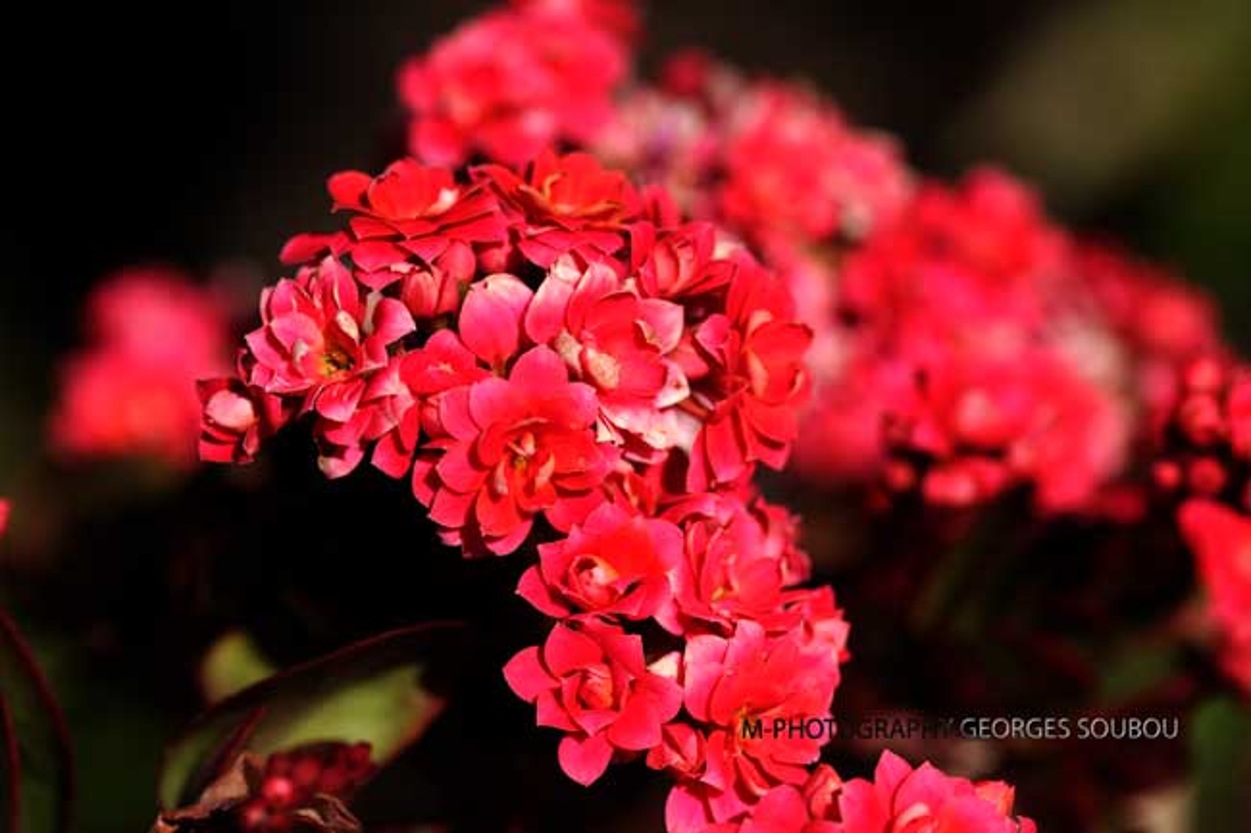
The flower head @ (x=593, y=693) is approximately 1.3 cm in width.
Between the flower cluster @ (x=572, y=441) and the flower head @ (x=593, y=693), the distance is 2.1 cm.
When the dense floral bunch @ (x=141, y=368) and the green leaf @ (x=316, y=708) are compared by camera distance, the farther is the dense floral bunch.
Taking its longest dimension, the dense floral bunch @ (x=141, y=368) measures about 2.8 cm.
